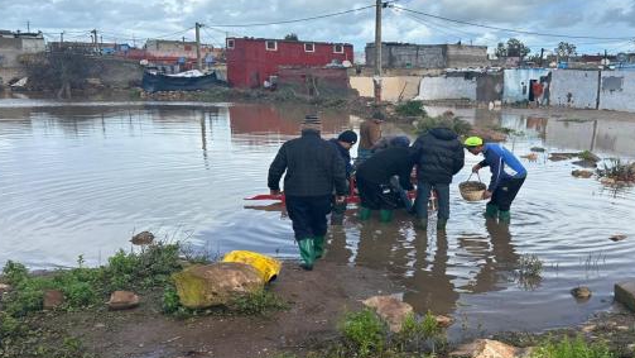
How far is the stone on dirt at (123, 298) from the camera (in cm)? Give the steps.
Opposite edges: (107, 302), (140, 300)
Actual size ≈ 30.8 cm
Size in pixels = √((140 - 107)² + (302 - 300)²) = 33 px
Focal length ≈ 610 px
Depth = focal length · actual size / size in pixels = 610 · 30.8 / 33 = 569.3 cm
